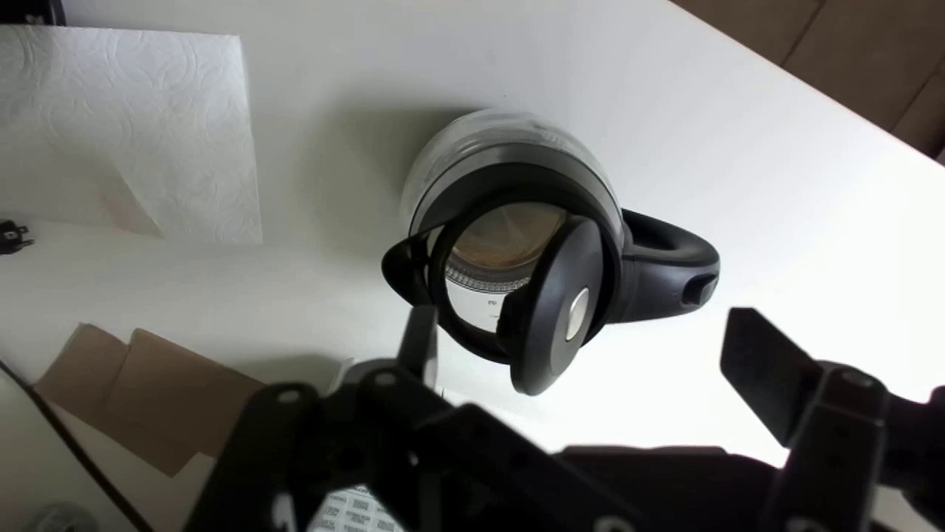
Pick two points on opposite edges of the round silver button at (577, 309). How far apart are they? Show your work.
Physical size ≈ 2.8 cm
Edge pixels: (570, 339), (583, 288)
Apparent size = √((583 − 570)² + (339 − 288)²) = 53 px
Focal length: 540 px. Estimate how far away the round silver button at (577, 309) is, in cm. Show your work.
Depth = focal length × physical size / apparent size = 540 × 2.8 / 53 = 28.5 cm
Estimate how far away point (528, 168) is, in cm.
29.4
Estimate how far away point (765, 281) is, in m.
0.530
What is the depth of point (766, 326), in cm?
14.2
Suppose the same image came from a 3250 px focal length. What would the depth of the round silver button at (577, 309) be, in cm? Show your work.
Depth = focal length × physical size / apparent size = 3250 × 2.8 / 53 = 171.7 cm
